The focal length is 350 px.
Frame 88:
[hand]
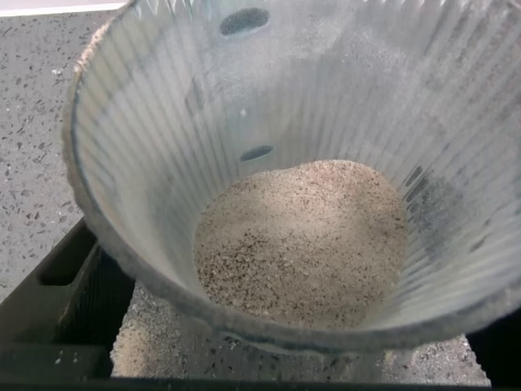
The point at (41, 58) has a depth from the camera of 221mm.
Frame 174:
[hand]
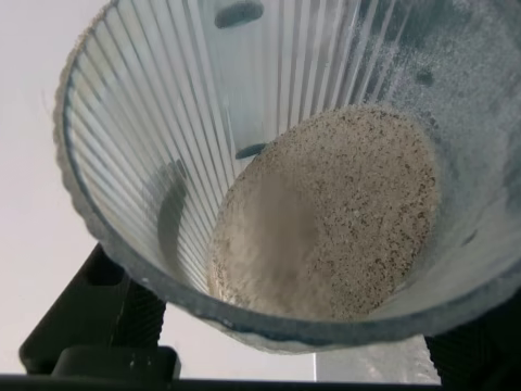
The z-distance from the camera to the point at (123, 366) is 60mm.
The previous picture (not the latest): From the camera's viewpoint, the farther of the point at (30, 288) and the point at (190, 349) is the point at (190, 349).
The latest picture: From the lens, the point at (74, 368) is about 59mm away.
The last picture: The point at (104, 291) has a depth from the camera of 75mm.
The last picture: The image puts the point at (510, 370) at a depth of 66mm.
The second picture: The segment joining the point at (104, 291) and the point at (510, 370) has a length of 83mm.
